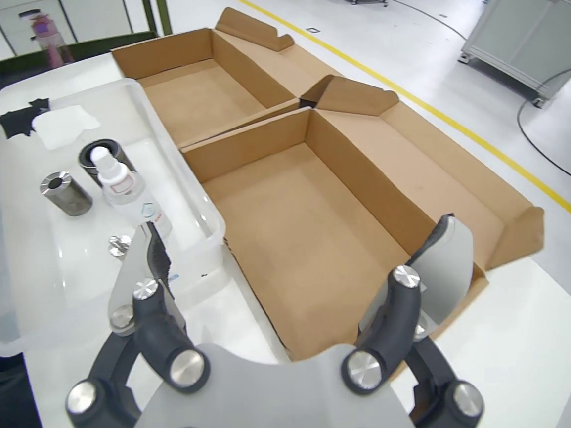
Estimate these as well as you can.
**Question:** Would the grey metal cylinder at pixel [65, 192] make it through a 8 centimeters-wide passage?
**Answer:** Yes

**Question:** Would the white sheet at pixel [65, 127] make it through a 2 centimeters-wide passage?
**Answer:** No

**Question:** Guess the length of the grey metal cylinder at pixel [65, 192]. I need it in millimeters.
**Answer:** Around 63 millimeters

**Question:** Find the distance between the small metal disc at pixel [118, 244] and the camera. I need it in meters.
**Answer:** Around 0.248 meters

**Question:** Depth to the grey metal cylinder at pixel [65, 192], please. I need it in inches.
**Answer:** Around 11.2 inches

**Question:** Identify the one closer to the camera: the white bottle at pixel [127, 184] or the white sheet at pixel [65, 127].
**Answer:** The white bottle

